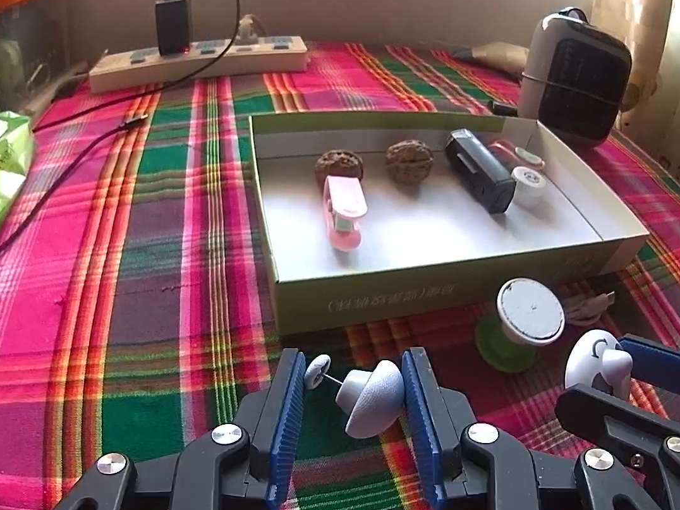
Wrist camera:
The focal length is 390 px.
- If the power strip and the walnut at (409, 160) swapped places, which way would the power strip have to move across the image, right or left?
- right
- Suppose the walnut and the power strip swapped positions. From the camera's view, which side of the walnut would the power strip sit on, right or left?
- right
- After a vertical flip of this frame, where would the plaid cloth at (122, 328) appear: left or right?
- left
- Does hugging the left side of the frame give less or more clearance from the plaid cloth at (122, 328) than hugging the right side?
- less
